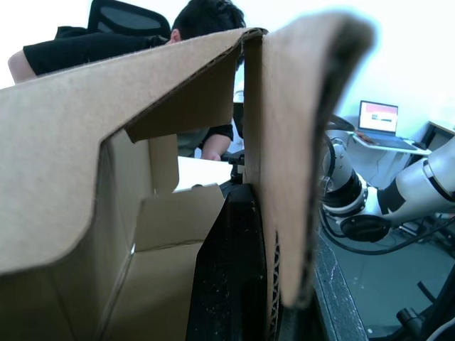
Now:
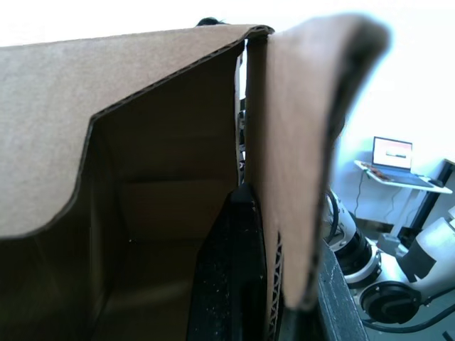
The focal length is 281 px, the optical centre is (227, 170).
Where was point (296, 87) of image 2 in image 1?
moved
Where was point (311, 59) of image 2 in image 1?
moved
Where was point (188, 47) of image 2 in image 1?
moved
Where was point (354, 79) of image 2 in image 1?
on the gripper
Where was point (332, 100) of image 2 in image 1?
on the gripper
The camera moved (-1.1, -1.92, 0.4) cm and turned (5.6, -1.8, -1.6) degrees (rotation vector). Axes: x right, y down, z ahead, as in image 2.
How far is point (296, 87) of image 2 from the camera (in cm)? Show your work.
In image 1: it moved, so can't triangulate
Depth by eye ≈ 7.8 cm
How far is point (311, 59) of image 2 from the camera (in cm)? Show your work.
In image 1: it moved, so can't triangulate
Depth by eye ≈ 6.9 cm
